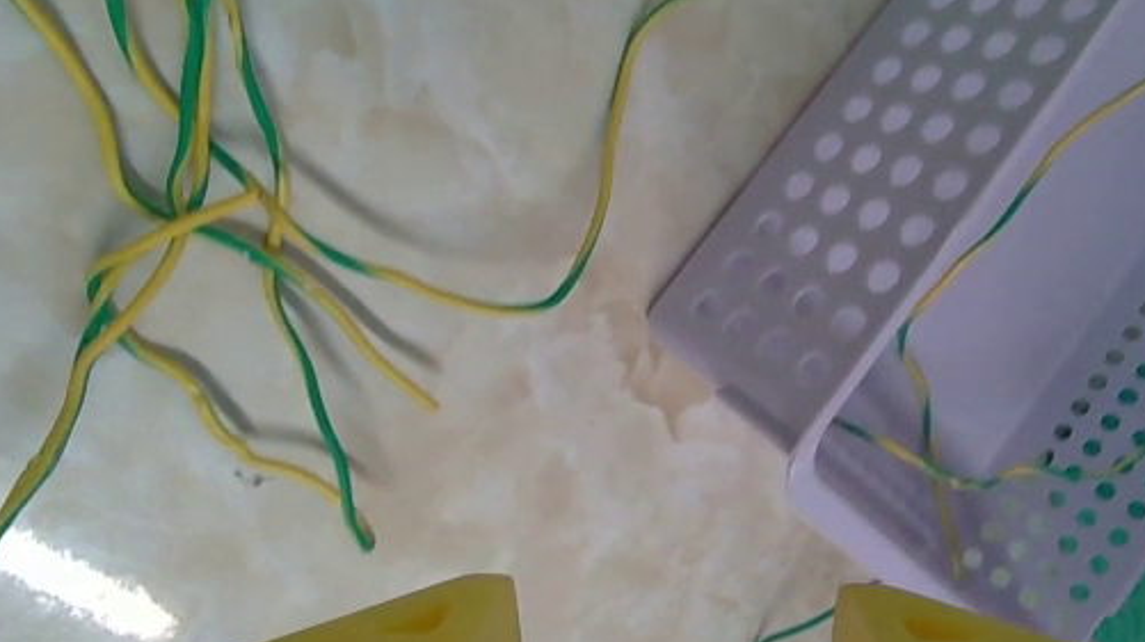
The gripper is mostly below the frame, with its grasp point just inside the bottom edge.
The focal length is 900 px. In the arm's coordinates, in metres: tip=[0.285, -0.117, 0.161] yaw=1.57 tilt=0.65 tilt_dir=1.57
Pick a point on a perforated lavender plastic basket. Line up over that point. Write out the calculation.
Perforated lavender plastic basket: pixel (915, 197)
Going straight down, the gripper lands at: (284, 227)
Error right in the picture ~ 0.133 m
Error up in the picture ~ -0.004 m
Picture right, in the arm's axes = (cos(yaw), sin(yaw)) = (cos(1.57), sin(1.57)) = (0.001, 1.000)
Picture up, in the arm's axes = (-sin(yaw), cos(yaw)) = (-1.000, 0.001)
Move = error right * picture right + error up * picture up = 0.133 * (0.001, 1.000) + (-0.004) * (-1.000, 0.001) = (0.004, 0.133) m
Goal = tip + move = (0.285, -0.117) + (0.004, 0.133) = (0.289, 0.016) m
Length of the move = sqrt(0.004**2 + 0.133**2) = 0.133 m
Lined up before moving (within 0.02 m)? 0.133 >= 0.02, so no
